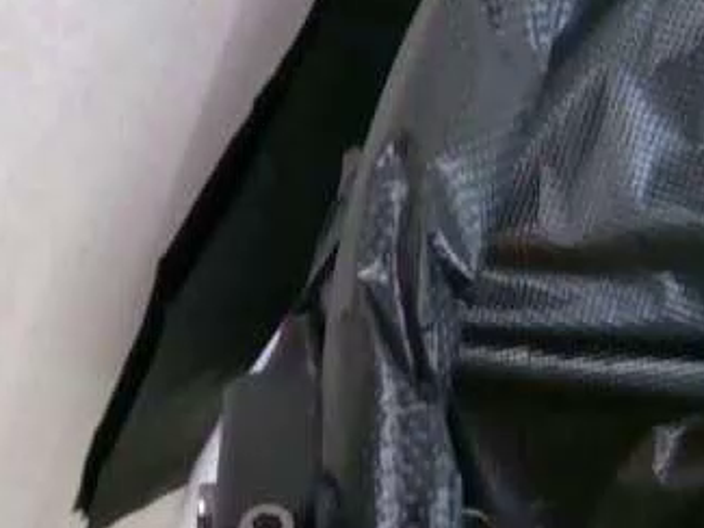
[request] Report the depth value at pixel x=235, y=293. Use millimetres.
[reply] Somewhere near 270 millimetres.
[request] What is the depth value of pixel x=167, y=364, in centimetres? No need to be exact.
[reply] Maybe 28 centimetres.
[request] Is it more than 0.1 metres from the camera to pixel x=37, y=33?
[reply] yes
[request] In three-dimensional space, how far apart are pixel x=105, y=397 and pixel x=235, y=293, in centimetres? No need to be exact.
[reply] Roughly 14 centimetres.
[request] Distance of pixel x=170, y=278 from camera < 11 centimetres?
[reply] no
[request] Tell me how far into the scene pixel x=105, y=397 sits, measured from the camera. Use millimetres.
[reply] Maybe 366 millimetres.
